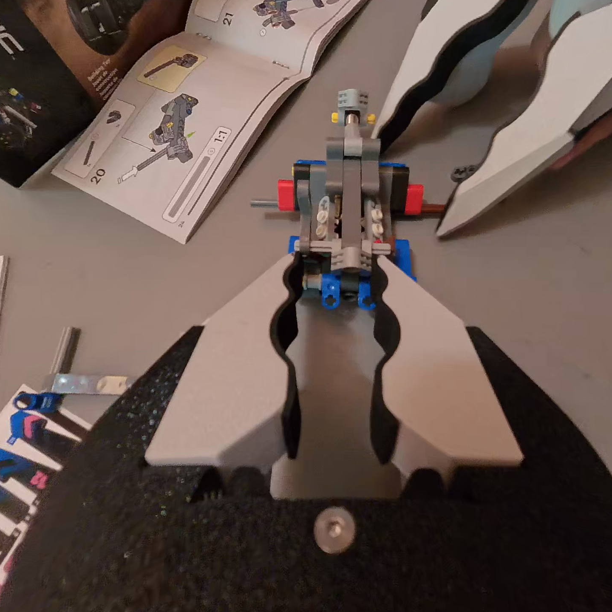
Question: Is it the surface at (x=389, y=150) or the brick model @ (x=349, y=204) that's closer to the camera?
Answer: brick model @ (x=349, y=204)

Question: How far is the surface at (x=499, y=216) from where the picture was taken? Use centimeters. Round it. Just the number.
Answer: 17

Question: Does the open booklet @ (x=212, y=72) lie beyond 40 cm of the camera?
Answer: no

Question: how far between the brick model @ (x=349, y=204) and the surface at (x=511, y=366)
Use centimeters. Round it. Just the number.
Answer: 9

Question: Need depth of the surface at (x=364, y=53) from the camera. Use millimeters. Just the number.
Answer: 217

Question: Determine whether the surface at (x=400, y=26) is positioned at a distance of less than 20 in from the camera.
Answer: yes

